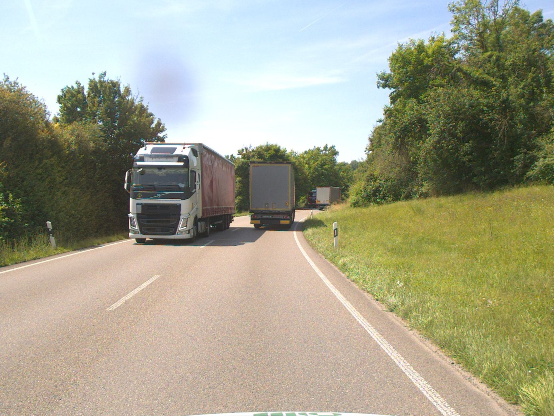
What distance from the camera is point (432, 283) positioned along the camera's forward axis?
1039 centimetres

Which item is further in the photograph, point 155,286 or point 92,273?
point 92,273

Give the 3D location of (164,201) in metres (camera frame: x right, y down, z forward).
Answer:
(-4.53, -0.24, 22.52)

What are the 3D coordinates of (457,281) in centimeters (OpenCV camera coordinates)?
(342, 133, 1068)

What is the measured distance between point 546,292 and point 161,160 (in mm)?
16982

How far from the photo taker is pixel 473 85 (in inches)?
1443

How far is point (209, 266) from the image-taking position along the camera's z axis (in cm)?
1409

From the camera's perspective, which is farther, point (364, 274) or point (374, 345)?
point (364, 274)

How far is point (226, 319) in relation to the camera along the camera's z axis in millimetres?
7592

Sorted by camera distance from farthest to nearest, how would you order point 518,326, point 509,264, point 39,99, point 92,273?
point 39,99 > point 92,273 > point 509,264 > point 518,326

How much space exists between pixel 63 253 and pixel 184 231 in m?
5.61

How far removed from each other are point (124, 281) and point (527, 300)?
7350 millimetres

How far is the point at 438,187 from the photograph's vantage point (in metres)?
46.8

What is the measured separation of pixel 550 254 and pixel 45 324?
9.30 m

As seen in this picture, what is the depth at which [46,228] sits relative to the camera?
20.9 meters

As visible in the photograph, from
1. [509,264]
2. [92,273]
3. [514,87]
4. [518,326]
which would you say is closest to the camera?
[518,326]

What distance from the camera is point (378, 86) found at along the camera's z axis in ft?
154

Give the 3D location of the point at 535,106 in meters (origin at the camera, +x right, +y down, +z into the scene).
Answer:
(17.29, -6.47, 37.73)

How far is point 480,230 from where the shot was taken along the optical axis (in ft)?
55.3

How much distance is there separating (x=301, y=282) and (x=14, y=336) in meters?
6.08

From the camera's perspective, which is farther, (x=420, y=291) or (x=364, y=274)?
(x=364, y=274)

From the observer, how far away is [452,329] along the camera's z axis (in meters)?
6.38

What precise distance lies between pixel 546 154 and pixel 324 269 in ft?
81.2
